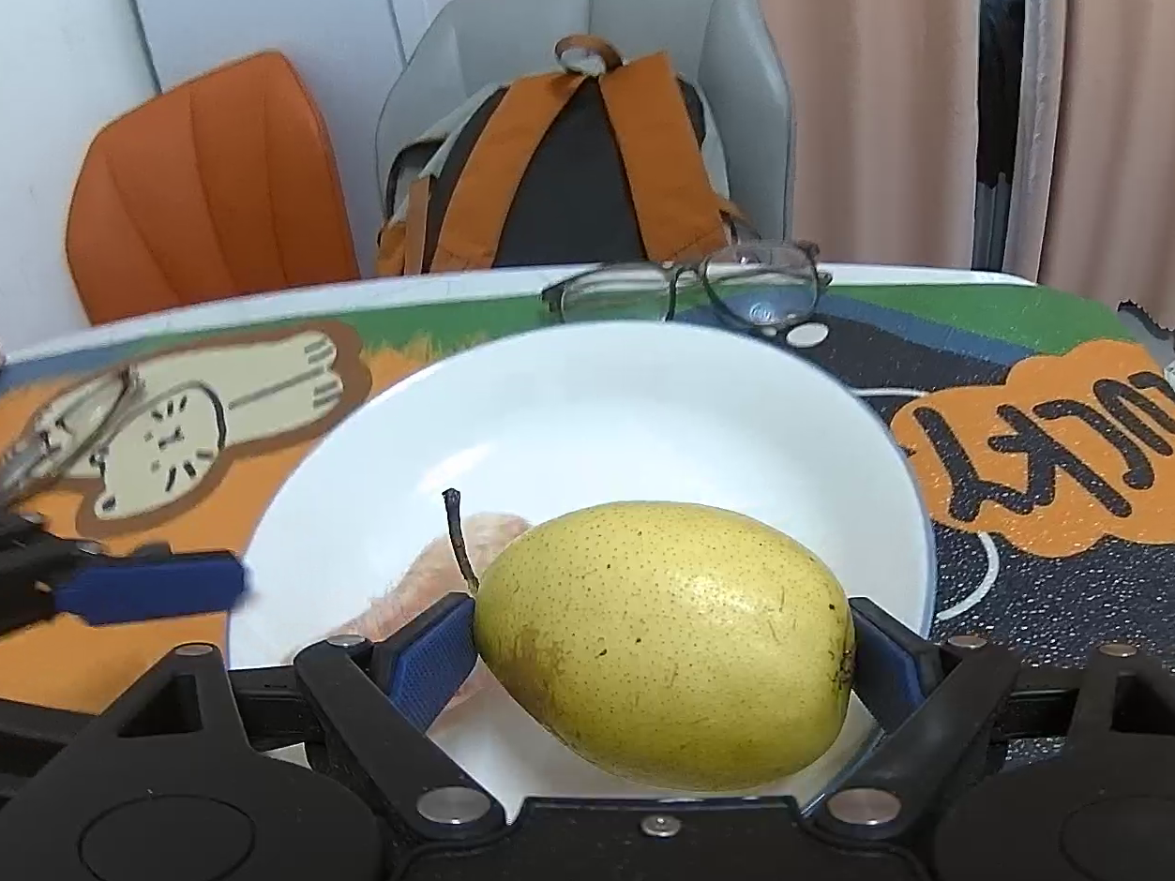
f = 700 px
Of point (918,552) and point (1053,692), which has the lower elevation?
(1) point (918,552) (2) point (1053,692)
1
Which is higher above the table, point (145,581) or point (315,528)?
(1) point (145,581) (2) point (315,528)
1
